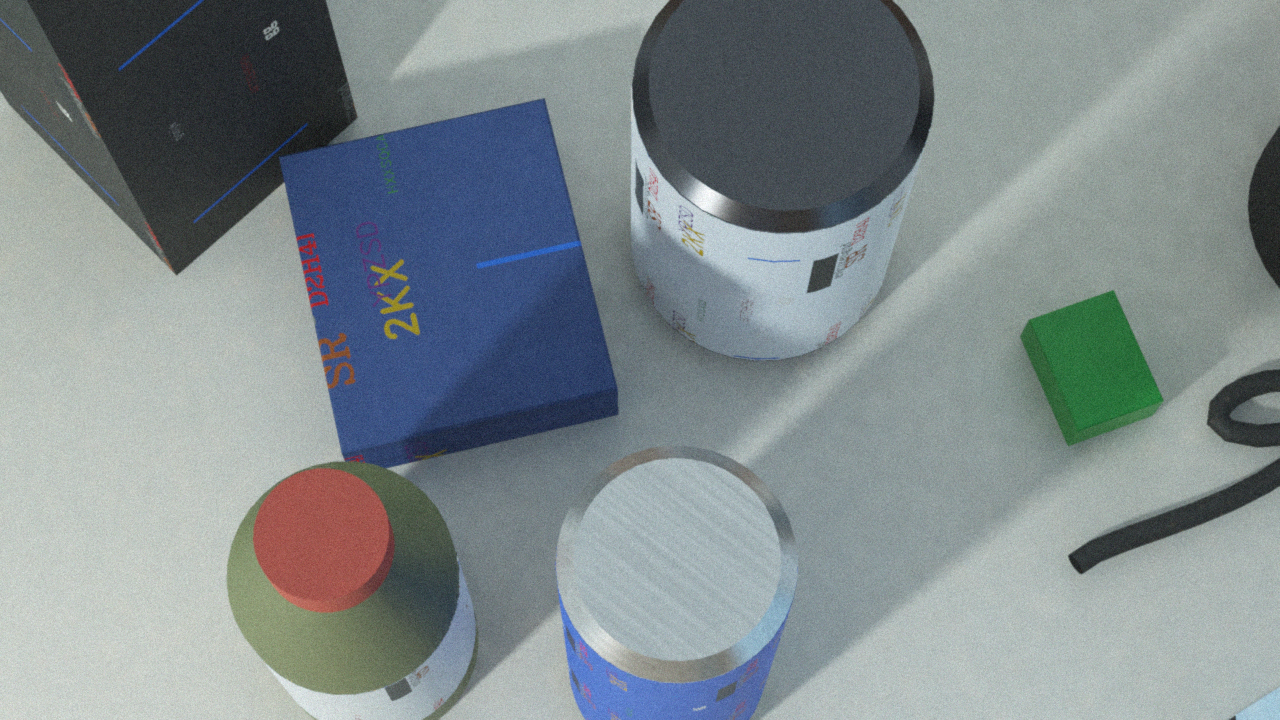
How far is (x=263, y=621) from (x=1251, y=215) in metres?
0.31

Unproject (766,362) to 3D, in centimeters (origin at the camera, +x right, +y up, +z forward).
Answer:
(3.6, -0.1, 66.0)

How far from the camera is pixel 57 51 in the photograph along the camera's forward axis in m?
0.53

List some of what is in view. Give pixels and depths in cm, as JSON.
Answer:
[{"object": "can", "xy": [674, 587], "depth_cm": 50.4}]

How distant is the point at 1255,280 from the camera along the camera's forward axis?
668mm

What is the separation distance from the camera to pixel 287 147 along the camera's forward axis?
0.66 metres

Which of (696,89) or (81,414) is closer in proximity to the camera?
(696,89)

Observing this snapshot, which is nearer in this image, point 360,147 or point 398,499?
point 398,499

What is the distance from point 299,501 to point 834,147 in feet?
0.51

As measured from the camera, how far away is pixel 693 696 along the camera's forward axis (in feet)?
1.71

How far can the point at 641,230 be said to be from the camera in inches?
24.50

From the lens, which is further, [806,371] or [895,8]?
[806,371]

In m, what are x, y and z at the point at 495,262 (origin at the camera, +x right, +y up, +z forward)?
(-0.040, 0.027, 0.642)

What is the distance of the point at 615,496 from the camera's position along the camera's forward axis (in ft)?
1.67

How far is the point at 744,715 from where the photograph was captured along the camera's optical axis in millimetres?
595

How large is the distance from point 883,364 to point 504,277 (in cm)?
11.1

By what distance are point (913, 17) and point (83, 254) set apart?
0.25m

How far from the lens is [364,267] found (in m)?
0.64
